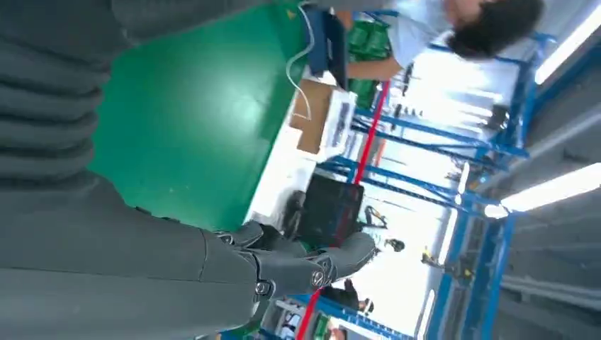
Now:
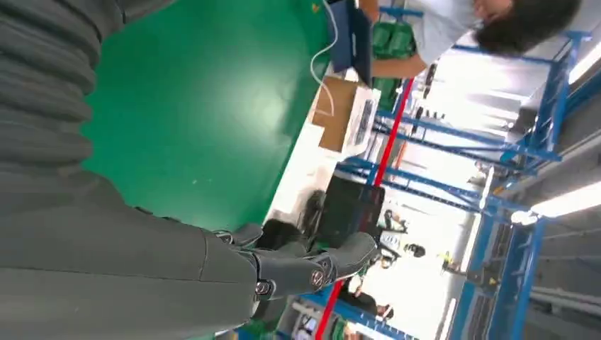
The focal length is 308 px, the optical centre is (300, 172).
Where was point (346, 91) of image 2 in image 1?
[322, 94]
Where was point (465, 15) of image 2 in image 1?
[438, 20]
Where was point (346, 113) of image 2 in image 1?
[323, 116]
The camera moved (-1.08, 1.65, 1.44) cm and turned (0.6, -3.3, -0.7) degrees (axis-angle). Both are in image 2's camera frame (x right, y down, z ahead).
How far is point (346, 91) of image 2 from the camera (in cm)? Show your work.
Match in image 1: (322, 94)
Lens distortion: small
Without the rotation = (322, 94) rotated by (-0.6, 3.3, 0.7) degrees = (341, 97)
Shift in y = 97 - 91 = 6 px, too small to triangulate
Estimated depth ≈ 85.9 cm
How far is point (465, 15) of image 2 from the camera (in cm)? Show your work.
Match in image 1: (438, 20)
Lens distortion: small
Without the rotation = (438, 20) rotated by (-0.6, 3.3, 0.7) degrees = (461, 22)
Shift in y = 22 - 15 = 7 px, too small to triangulate
Estimated depth ≈ 95.2 cm
